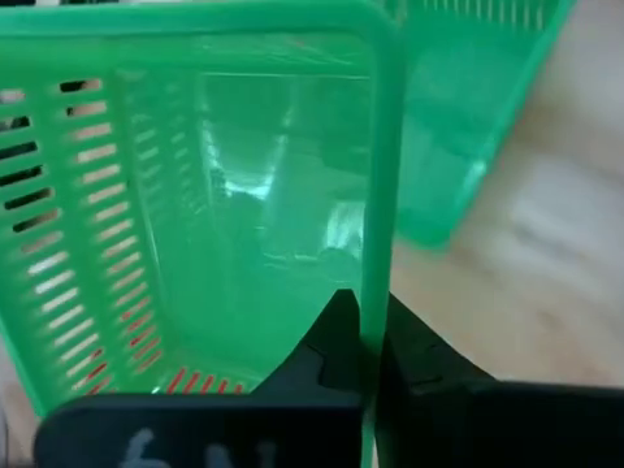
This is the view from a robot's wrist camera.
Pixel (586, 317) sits 23 centimetres from the camera.
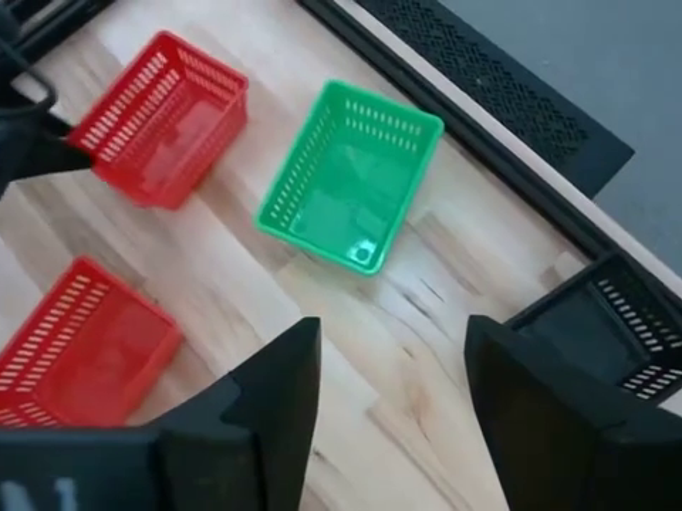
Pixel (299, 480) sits 8 centimetres from the camera.
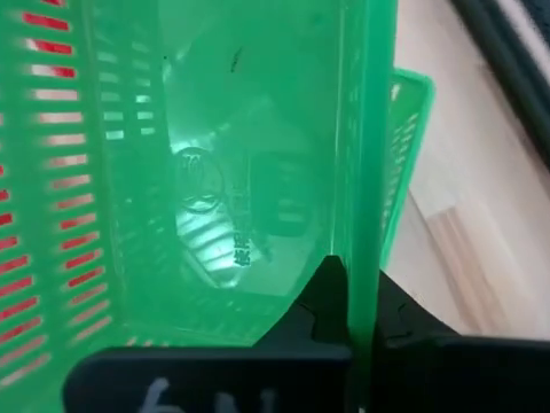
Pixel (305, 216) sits 18 centimetres from the camera.
